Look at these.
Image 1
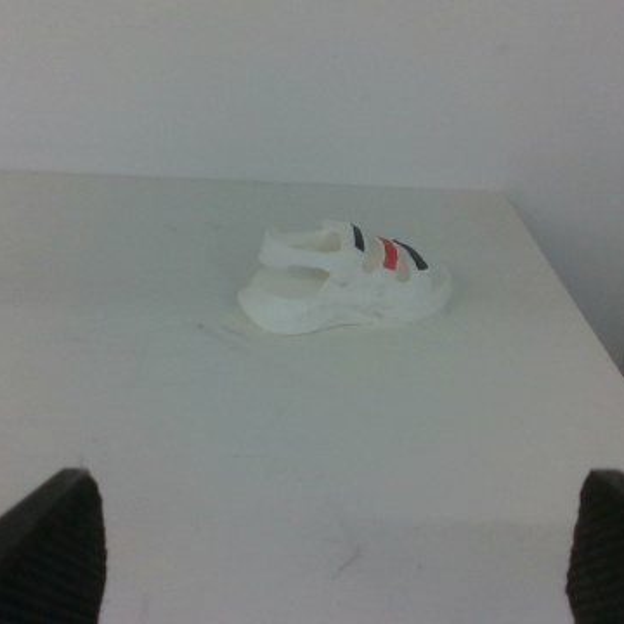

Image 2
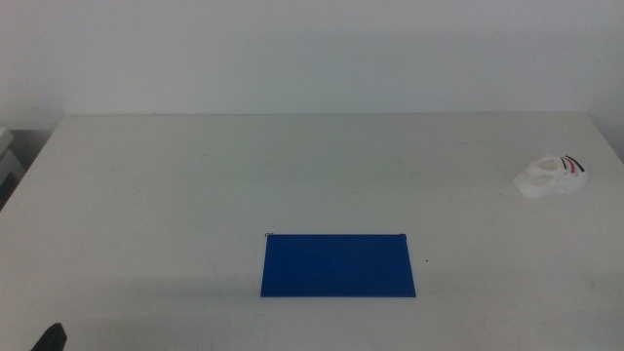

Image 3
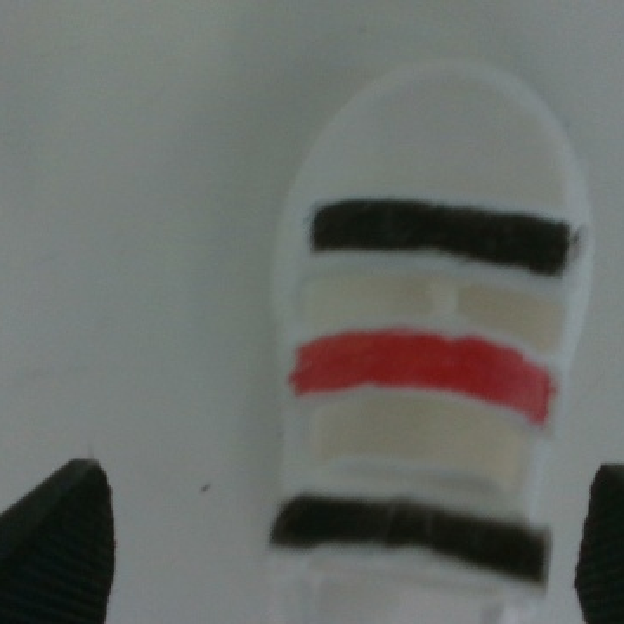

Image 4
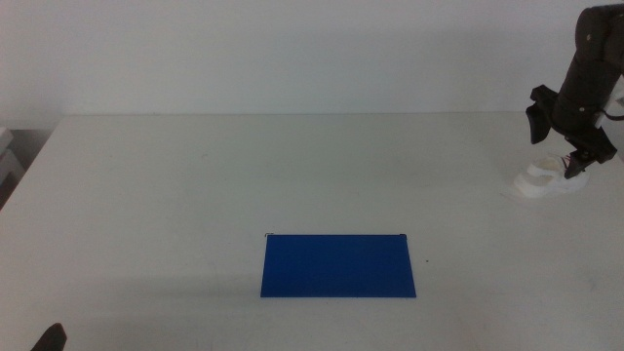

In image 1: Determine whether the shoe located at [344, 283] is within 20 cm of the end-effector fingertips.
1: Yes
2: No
2: No
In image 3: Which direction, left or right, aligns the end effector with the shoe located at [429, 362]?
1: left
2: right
2: right
